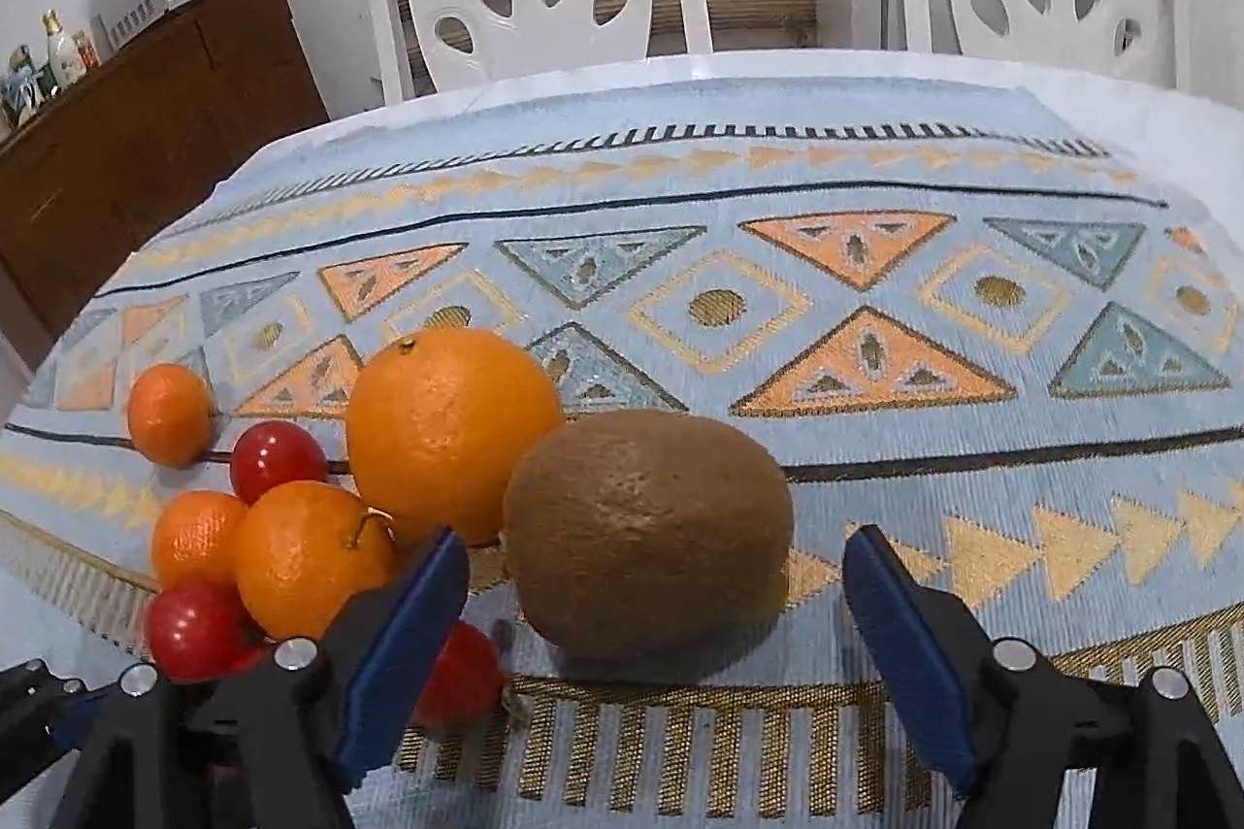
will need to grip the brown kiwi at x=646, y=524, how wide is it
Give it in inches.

2.2

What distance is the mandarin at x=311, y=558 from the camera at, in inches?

4.6

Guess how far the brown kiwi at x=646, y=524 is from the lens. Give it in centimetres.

10.1

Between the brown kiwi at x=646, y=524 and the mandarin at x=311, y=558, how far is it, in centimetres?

7.9

